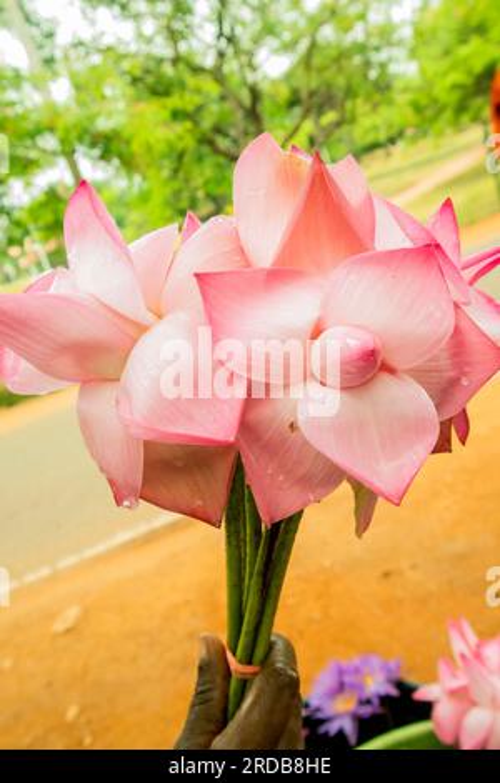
### Which is farther away in this picture, the green stem @ (250, 620) or the pink and white petal @ (100, 255)?
the green stem

### Sanity check: how long is the pink and white petal @ (100, 255) really? No need to be exact.
0.09 metres

### Edge to edge, how wide is the bundle of stems @ (252, 580)? No need to be exact.
0.04 metres

